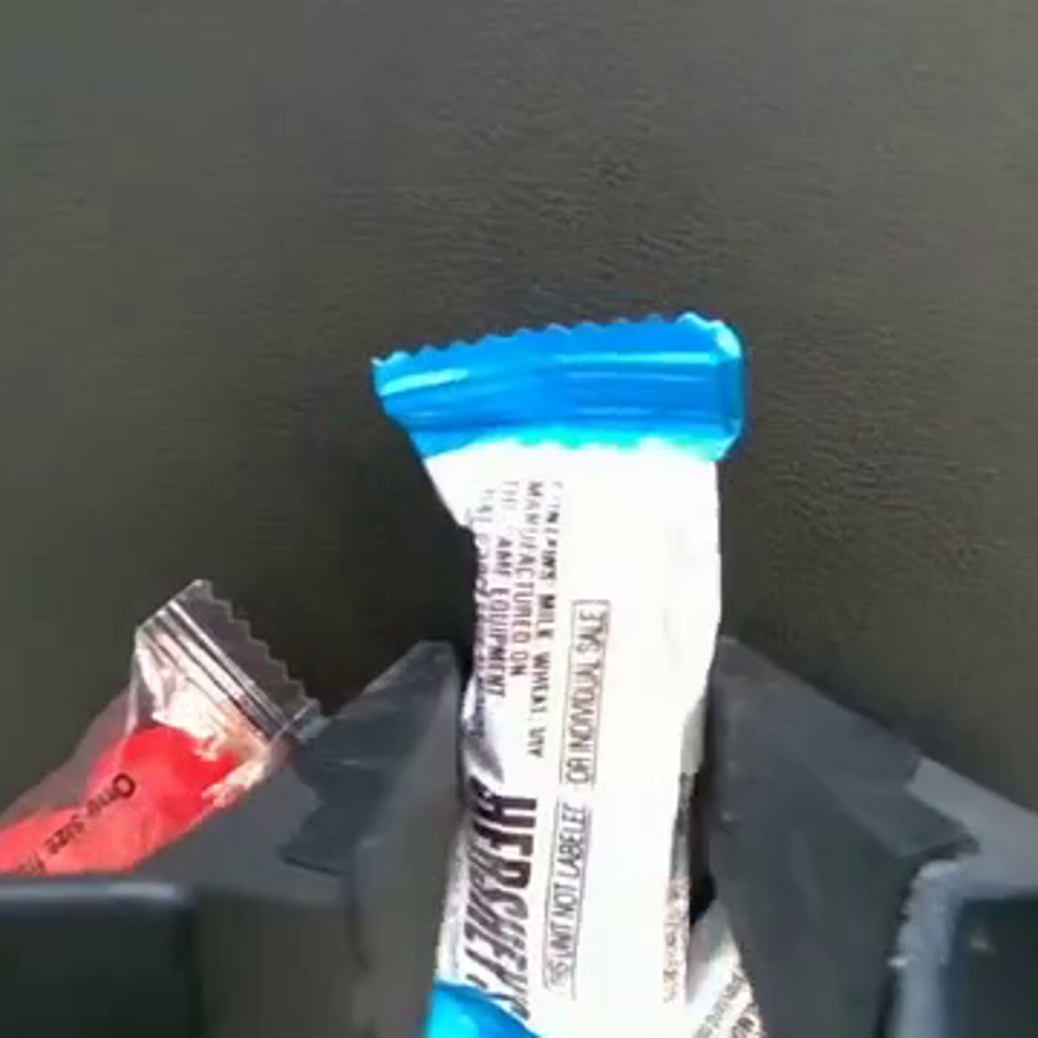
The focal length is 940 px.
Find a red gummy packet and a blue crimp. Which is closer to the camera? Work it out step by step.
Red gummy packet: at (206, 719), depth ≈ 10.3 cm
Blue crimp: at (624, 384), depth ≈ 8.2 cm
Compare the depths: 8.2 < 10.3
Closer: blue crimp
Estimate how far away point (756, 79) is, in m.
0.089
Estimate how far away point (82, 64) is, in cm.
9.2
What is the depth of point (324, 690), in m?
0.109
